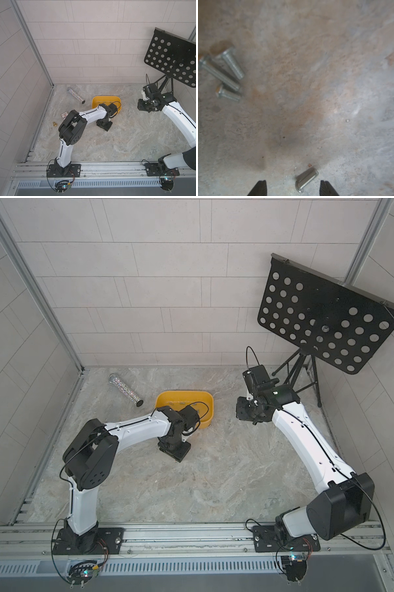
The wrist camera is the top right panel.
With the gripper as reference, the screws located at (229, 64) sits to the left.
